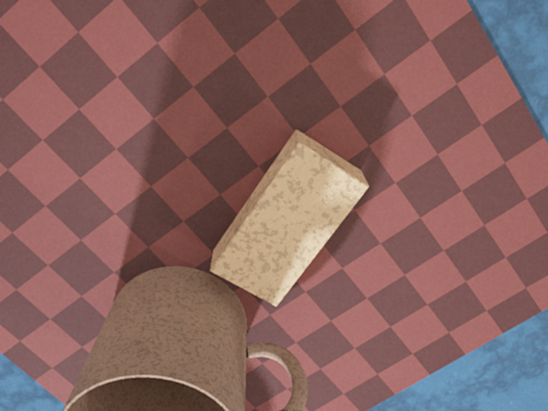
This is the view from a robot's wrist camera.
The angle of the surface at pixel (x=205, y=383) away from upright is 0 deg.
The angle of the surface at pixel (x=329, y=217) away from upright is 90 deg.
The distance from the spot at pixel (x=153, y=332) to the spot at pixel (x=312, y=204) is 4.6 inches.
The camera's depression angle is 66 deg.
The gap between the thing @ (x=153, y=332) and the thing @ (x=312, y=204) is 0.7 inches.
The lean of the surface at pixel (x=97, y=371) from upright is 1 deg.
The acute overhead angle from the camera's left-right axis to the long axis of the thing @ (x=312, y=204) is 57 deg.
